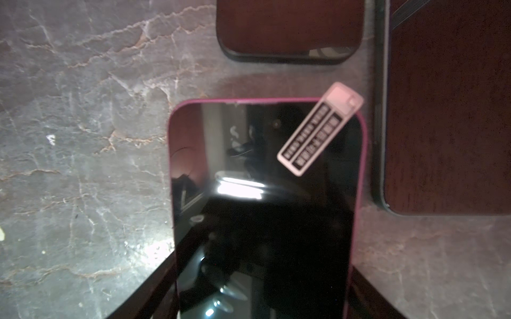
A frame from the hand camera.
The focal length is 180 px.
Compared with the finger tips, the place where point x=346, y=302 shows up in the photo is lower.
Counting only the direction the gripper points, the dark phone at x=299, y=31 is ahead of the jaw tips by 1.6 inches.
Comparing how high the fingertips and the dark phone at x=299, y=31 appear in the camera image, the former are lower.
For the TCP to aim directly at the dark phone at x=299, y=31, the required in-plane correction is 1.0 inches to the right and 3.9 inches up.
